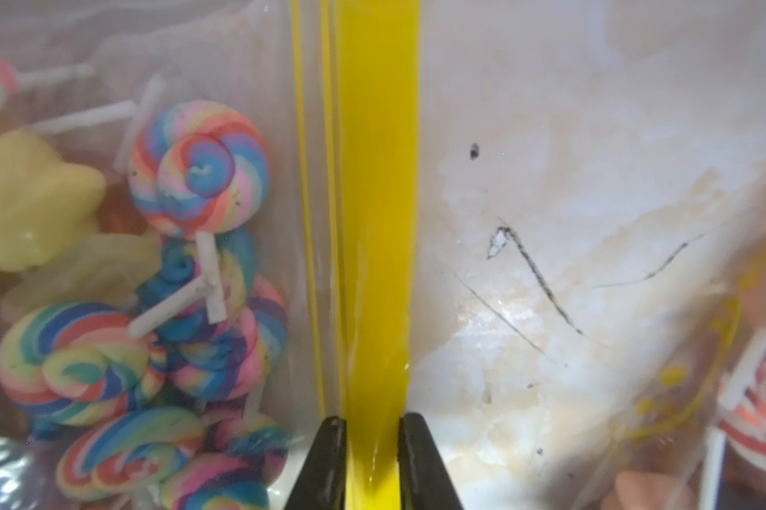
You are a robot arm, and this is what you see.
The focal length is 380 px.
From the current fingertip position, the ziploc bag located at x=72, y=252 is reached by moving 6 cm left, 5 cm up and 0 cm forward.
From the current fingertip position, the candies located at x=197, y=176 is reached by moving 3 cm left, 6 cm up and 1 cm forward.
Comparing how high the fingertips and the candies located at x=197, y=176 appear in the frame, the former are lower.
